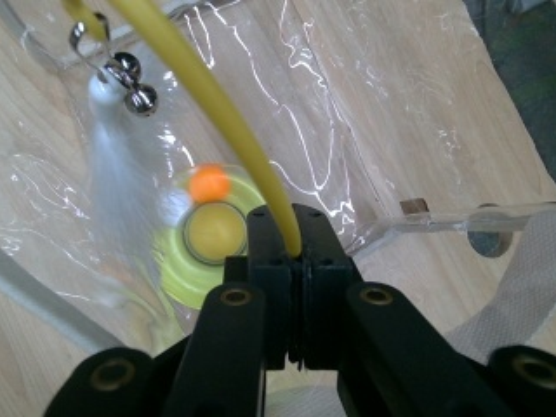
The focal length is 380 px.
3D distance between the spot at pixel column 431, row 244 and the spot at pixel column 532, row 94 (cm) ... 113
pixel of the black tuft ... not found
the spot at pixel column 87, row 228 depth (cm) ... 27
